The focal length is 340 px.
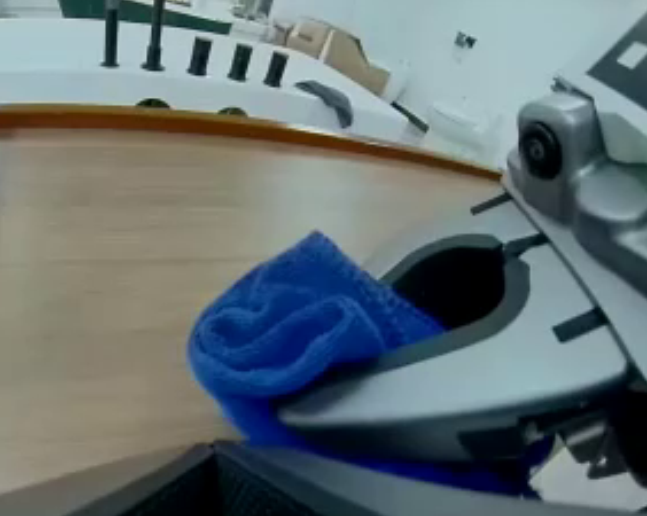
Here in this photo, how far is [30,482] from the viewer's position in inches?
2.94

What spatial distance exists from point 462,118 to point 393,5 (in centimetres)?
193.1

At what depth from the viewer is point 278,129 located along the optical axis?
291 millimetres

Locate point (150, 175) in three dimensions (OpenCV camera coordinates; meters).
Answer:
(-0.109, -0.056, 0.203)

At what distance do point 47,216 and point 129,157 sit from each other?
7.9 centimetres

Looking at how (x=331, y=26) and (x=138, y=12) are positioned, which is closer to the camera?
(x=138, y=12)

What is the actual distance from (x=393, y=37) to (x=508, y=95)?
5.265 ft

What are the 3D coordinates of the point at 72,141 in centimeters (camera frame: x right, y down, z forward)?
(-16.7, -8.6, 19.1)

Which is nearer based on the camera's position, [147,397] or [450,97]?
[147,397]

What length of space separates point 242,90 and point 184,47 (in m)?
0.325

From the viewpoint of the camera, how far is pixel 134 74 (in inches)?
24.44

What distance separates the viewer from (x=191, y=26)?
6.185ft

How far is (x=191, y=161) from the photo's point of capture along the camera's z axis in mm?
230

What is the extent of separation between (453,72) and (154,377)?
160.36 inches

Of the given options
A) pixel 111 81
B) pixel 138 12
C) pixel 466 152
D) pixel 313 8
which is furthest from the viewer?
pixel 313 8

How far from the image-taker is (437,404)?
0.087m

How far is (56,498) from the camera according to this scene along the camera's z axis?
0.051 m

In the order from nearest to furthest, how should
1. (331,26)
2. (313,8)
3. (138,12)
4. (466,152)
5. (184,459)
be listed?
(184,459) < (138,12) < (331,26) < (466,152) < (313,8)

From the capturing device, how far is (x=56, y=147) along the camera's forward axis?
0.594ft

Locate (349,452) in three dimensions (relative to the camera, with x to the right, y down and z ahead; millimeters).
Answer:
(11, 60, 101)

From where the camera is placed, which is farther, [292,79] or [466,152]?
[466,152]

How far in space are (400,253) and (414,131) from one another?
373.7cm

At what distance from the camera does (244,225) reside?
0.209 meters
